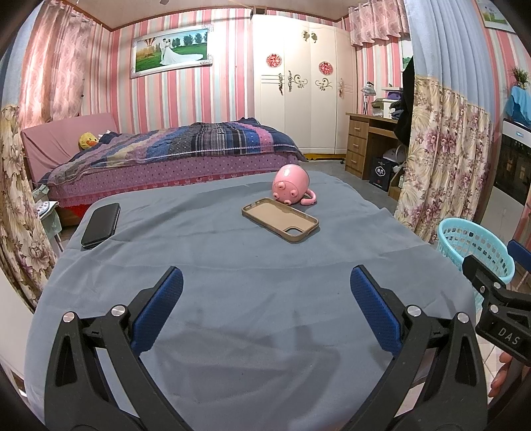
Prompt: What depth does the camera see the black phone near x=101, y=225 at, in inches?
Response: Approximately 13.2 inches.

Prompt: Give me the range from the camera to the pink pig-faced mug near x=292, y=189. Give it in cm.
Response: Maybe 42.5 centimetres.

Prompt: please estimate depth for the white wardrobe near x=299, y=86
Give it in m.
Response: It's roughly 2.373 metres from the lens.

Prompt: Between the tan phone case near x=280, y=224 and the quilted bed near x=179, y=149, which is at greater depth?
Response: Farther: the quilted bed

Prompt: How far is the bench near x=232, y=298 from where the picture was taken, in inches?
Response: I'd estimate 9.1 inches.

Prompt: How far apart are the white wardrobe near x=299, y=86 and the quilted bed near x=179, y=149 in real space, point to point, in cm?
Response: It comes to 201.0 centimetres.

